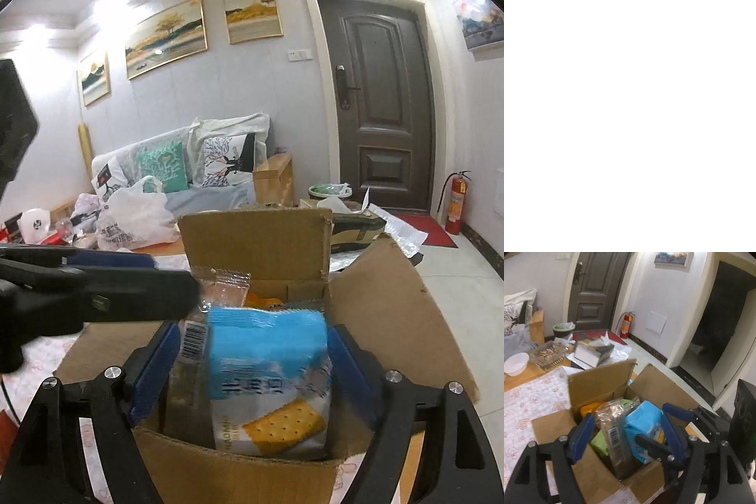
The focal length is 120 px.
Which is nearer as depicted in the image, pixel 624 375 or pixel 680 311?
pixel 624 375

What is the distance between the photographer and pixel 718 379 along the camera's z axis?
1.56 meters

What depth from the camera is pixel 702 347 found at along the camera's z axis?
228.2 centimetres

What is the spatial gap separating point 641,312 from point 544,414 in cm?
195.1

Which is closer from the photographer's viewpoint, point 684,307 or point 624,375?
point 624,375

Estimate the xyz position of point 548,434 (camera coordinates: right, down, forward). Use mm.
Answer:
(-119, 81, 127)

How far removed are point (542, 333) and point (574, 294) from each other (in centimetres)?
112.2

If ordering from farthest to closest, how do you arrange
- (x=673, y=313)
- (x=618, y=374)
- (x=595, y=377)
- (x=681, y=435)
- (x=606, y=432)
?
1. (x=673, y=313)
2. (x=618, y=374)
3. (x=595, y=377)
4. (x=606, y=432)
5. (x=681, y=435)

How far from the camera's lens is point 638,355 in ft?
5.66

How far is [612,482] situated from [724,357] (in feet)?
7.78

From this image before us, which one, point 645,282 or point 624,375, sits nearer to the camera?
point 624,375

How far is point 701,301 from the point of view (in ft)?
3.49

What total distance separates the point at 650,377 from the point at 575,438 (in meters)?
0.20

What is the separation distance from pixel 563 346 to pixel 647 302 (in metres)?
1.64

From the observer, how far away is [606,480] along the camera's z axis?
11.1 centimetres

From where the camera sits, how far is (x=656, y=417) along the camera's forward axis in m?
0.18

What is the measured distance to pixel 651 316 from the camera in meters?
1.63

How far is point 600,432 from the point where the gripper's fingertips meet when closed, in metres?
0.08

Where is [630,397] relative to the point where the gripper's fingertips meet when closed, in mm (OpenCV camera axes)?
(4, 3, 138)

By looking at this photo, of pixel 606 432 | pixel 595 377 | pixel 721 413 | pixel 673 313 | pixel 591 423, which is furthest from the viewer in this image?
pixel 673 313

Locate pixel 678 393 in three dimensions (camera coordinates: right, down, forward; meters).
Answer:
(0.096, 0.031, 0.220)

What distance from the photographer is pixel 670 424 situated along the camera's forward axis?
0.310 ft

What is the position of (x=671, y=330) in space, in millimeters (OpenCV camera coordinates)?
(569, -661, 1457)

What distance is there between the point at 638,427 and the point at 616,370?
102 millimetres

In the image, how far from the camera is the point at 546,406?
279 millimetres

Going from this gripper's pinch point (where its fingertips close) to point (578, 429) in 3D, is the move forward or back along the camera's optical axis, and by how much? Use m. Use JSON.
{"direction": "back", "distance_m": 0.041}

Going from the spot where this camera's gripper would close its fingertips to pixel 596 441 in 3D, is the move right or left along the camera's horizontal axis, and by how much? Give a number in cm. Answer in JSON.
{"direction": "left", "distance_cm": 5.1}
